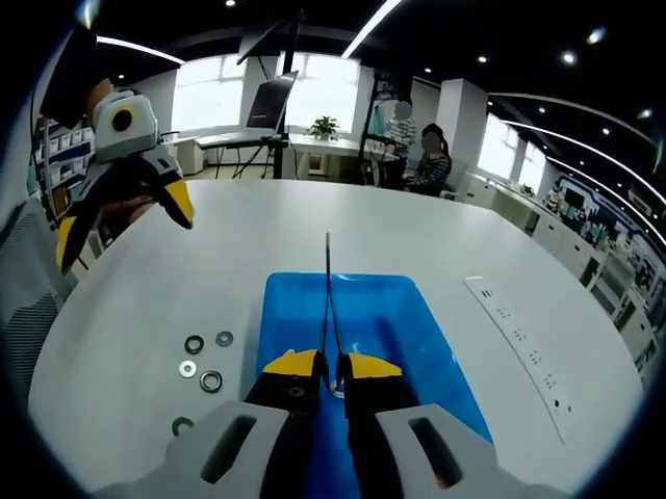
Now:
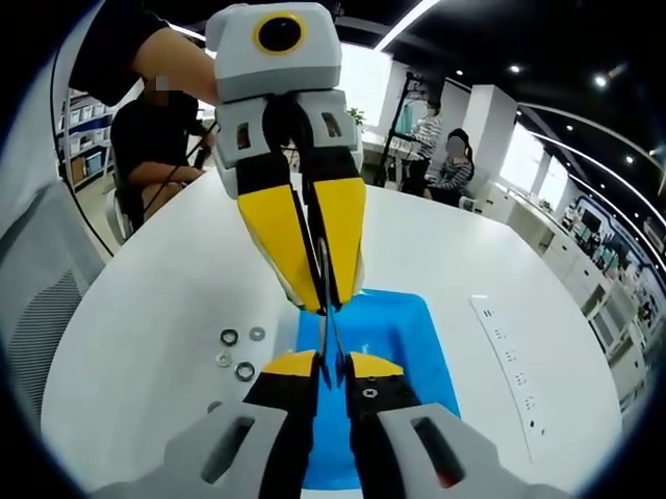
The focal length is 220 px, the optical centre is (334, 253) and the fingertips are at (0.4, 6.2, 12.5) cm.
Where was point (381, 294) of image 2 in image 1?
[365, 278]
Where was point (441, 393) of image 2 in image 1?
[449, 380]
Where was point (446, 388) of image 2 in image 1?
[455, 374]
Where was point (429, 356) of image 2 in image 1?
[428, 340]
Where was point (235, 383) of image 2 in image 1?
[201, 394]
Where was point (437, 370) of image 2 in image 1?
[440, 356]
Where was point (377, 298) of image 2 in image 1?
[361, 283]
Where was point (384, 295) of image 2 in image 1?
[368, 279]
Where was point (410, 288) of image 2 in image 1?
[397, 274]
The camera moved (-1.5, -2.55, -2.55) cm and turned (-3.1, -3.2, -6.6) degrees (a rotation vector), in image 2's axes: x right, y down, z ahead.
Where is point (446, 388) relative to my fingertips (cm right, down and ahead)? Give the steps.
Same point in image 1: (455, 374)
Lens distortion: too large to triangulate
Estimated depth ≈ 13.2 cm
Right of the camera ≈ 8.8 cm
Down from the camera ≈ 10.6 cm
From the fingertips = (right, down, depth) - fingertips = (8.8, 10.6, 13.2) - (0.4, 6.2, 12.5) = (8.4, 4.4, 0.7) cm
Is that point where the fingertips would close? no
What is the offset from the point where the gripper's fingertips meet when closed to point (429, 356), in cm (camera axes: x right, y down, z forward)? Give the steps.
Same point in image 1: (428, 340)
Lens distortion: too large to triangulate
Estimated depth ≈ 16.8 cm
Right of the camera ≈ 8.5 cm
Down from the camera ≈ 9.1 cm
From the fingertips = (right, down, depth) - fingertips = (8.5, 9.1, 16.8) - (0.4, 6.2, 12.5) = (8.1, 2.9, 4.3) cm
Is that point where the fingertips would close? no
